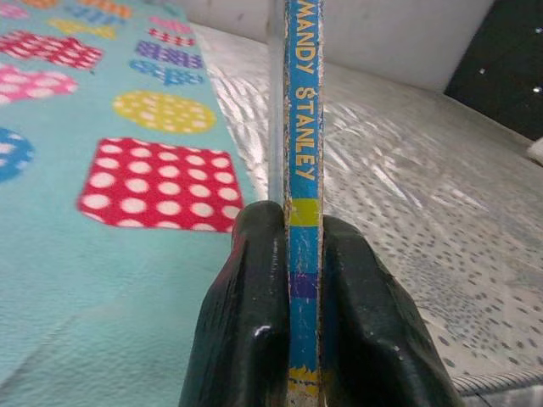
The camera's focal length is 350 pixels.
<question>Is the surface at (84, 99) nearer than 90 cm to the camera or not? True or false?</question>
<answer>true</answer>
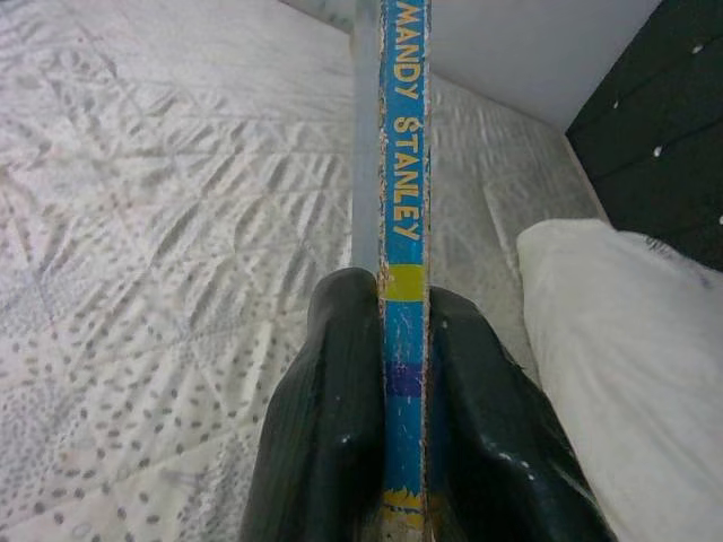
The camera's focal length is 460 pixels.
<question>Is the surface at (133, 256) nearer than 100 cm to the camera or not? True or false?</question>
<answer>true</answer>
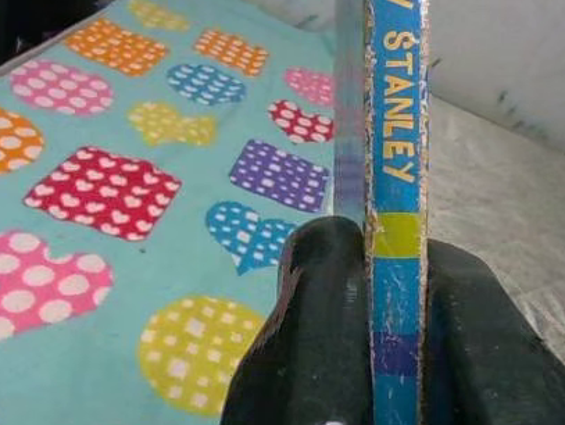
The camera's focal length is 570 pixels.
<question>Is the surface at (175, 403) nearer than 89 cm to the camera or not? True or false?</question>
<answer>true</answer>
